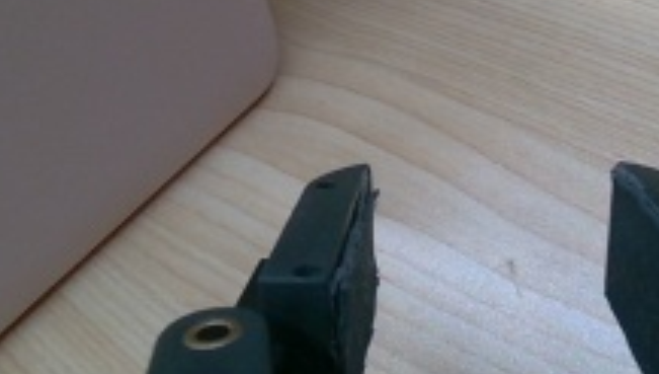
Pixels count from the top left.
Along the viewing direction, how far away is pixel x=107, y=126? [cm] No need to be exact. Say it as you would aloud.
Sixteen centimetres.

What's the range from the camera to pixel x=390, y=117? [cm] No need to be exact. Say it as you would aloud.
Nineteen centimetres.

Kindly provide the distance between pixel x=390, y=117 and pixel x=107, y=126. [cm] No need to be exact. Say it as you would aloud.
Seven centimetres.

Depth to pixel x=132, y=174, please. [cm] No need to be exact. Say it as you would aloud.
Eighteen centimetres.

